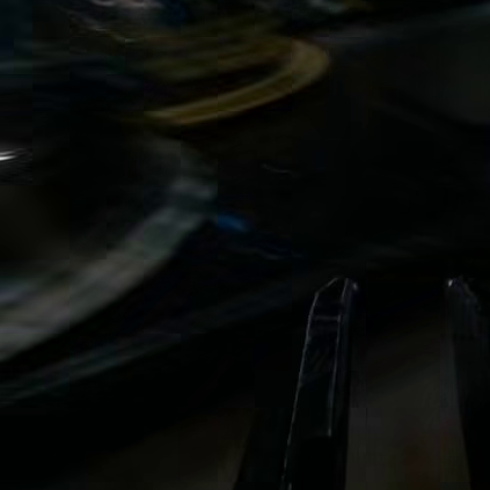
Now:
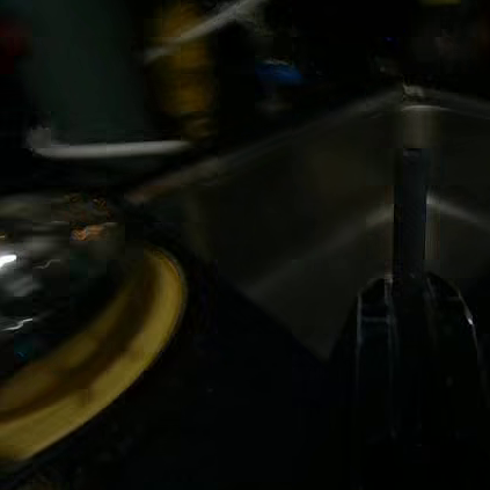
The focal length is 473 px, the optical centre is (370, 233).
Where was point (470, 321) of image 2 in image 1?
on the gripper
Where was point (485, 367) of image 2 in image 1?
on the gripper
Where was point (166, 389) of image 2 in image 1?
[307, 107]
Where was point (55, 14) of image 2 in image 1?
out of view
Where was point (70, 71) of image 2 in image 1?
out of view
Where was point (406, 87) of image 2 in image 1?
out of view
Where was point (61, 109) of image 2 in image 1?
out of view
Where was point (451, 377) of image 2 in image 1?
on the gripper
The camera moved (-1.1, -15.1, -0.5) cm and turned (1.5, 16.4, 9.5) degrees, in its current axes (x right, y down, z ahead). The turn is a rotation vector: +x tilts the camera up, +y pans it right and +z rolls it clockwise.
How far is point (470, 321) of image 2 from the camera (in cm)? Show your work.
Same point in image 1: it moves with the camera, so can't triangulate
Depth by eye ~ 8.8 cm
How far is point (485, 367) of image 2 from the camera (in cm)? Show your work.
Same point in image 1: it moves with the camera, so can't triangulate
Depth by eye ~ 7.7 cm
